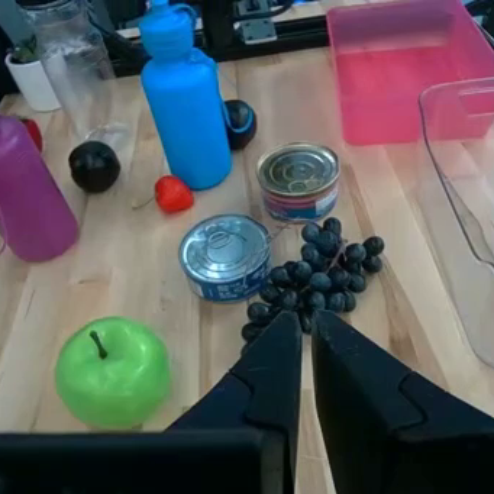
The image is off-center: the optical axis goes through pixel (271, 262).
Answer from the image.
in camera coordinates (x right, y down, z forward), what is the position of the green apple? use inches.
(-4.2, 2.9, 12.7)

